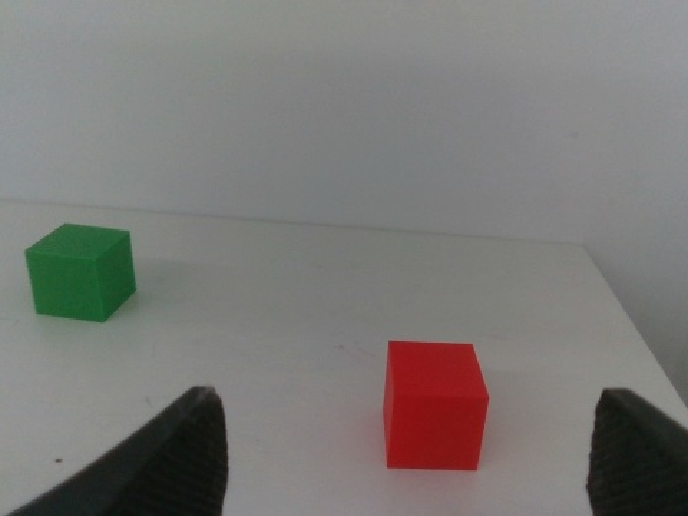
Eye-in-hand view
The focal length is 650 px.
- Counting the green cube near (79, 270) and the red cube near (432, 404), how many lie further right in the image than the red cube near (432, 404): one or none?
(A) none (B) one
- A
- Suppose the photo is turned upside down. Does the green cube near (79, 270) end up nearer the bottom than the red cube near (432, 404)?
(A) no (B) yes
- B
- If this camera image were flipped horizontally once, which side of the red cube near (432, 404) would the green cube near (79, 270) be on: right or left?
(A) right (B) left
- A
